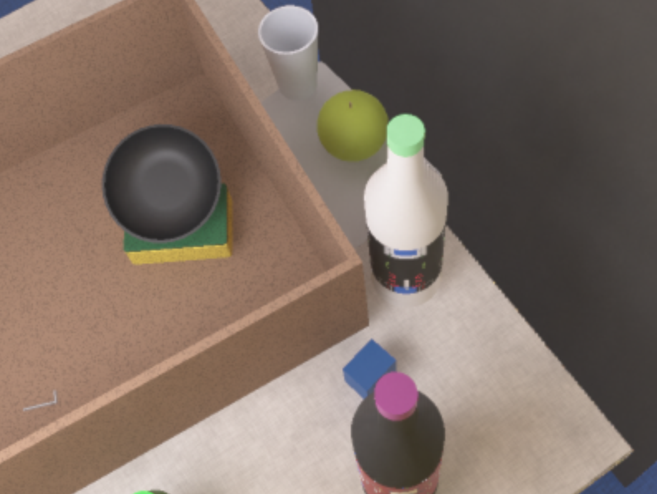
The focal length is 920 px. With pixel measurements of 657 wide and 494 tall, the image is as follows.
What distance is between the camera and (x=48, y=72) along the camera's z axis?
1.002 m

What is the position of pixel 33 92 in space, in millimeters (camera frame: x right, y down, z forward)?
(-328, -172, 1016)

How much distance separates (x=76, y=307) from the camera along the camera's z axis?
1021 millimetres

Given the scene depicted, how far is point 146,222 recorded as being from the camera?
1005mm

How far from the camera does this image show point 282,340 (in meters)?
0.891

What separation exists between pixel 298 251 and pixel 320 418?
0.614 ft

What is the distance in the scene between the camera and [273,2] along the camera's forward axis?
2.072 meters

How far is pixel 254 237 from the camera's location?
103.9 cm

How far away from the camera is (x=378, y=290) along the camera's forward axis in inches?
39.12

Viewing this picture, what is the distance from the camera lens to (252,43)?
45.45 inches

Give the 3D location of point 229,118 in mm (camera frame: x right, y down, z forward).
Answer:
(-120, -155, 1107)

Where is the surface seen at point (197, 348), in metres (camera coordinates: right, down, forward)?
(-0.114, 0.089, 0.813)

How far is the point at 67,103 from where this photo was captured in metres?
1.059
